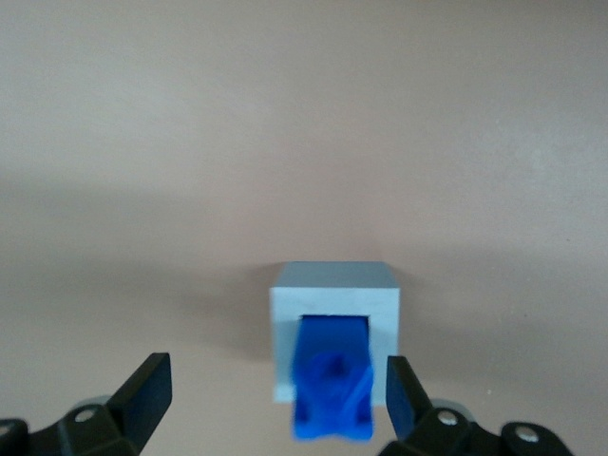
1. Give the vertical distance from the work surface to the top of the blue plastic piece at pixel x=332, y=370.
Its top is 0.148 m up.
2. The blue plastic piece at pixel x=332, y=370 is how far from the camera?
0.214 m or so.
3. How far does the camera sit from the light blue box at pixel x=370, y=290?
Depth: 0.259 m.
